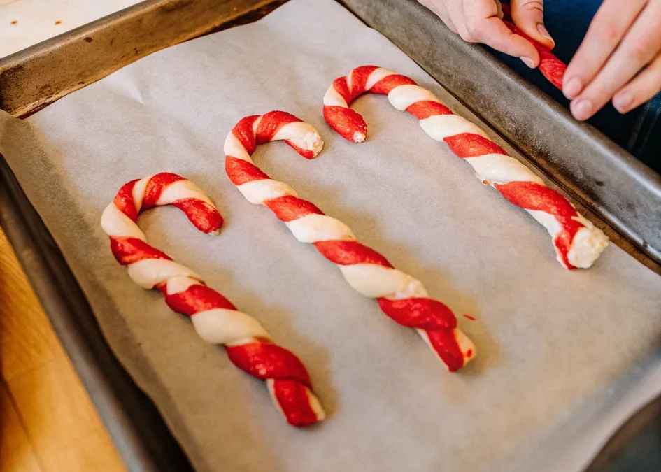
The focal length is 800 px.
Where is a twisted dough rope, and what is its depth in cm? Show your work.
Pixel: (471, 149)
Endpoints: (338, 78), (605, 246)
Size in the image = sqrt((605 - 338)**2 + (246 - 78)**2) = 315 px
Actual size ~ 18.5 cm
Depth = focal length * actual size / size in the image = 800 * 18.5 / 315 = 47.0 cm
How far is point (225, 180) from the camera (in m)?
0.486
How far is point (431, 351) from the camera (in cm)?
41.5
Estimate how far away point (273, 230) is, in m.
0.465
